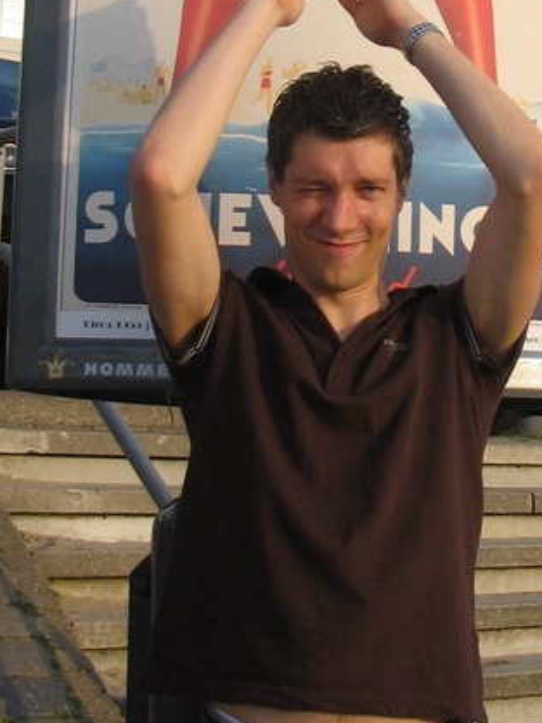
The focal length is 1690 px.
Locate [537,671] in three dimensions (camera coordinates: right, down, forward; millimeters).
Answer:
(807, 933, 5174)

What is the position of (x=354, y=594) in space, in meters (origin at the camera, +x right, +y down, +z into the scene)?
(0.09, 0.26, 1.93)

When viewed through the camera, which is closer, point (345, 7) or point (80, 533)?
point (345, 7)

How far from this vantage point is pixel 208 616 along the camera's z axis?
78.1 inches

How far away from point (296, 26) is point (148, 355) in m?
0.57

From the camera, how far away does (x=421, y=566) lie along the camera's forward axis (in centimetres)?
196

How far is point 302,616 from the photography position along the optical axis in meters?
1.92

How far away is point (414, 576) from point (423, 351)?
279 mm

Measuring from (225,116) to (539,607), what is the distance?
3.77 metres

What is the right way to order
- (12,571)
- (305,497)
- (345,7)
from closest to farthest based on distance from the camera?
(305,497) < (345,7) < (12,571)

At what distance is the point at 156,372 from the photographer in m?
2.62

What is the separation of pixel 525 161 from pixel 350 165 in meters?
0.23

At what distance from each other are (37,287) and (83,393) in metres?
0.18

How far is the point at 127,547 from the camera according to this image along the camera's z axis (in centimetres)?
513

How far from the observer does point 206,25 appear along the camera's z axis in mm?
2679

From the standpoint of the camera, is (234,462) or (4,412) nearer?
(234,462)

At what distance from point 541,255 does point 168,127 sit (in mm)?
483

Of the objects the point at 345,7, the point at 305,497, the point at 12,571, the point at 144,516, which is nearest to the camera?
the point at 305,497

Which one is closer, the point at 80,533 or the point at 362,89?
the point at 362,89

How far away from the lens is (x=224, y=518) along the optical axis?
6.55ft

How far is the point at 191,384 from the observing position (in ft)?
6.83

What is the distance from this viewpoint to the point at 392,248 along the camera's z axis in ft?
8.55

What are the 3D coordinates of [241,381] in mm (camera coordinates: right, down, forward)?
(-35, 23, 2038)
